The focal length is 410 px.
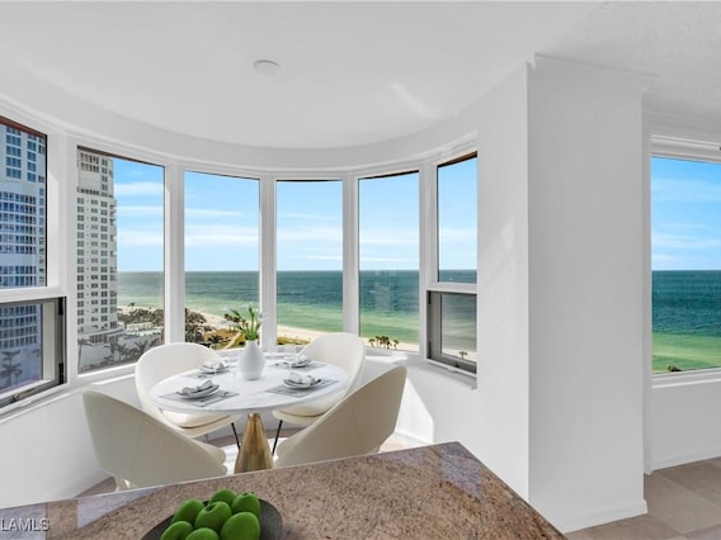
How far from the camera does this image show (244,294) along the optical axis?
3.85 meters

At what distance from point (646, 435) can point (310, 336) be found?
2774 millimetres

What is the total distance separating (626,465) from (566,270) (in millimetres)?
1167

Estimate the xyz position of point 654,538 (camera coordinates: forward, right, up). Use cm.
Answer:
(210, 152, -139)

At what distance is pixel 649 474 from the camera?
278 cm

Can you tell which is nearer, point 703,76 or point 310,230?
point 703,76

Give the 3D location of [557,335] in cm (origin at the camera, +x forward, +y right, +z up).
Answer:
(219, 106, -35)

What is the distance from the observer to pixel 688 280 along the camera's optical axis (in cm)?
313

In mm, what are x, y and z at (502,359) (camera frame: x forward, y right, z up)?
(2364, 819, -517)

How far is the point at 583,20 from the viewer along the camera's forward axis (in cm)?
182

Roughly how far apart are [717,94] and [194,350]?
394 centimetres

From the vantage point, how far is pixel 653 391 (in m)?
2.88

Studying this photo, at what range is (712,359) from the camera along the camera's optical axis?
3.20 meters

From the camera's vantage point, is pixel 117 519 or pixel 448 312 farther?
pixel 448 312

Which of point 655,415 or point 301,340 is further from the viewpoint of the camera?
point 301,340

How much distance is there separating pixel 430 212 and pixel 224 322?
2.09 m

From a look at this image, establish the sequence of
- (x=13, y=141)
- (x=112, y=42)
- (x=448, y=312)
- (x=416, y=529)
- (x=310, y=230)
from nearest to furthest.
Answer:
(x=416, y=529)
(x=112, y=42)
(x=13, y=141)
(x=448, y=312)
(x=310, y=230)

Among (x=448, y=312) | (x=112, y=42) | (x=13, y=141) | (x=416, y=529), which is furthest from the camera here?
(x=448, y=312)

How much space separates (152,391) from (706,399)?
12.5 feet

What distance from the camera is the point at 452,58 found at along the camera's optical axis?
2.15m

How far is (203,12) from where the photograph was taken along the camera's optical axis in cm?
177

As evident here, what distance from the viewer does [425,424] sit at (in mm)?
3174

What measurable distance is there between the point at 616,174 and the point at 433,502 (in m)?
2.13
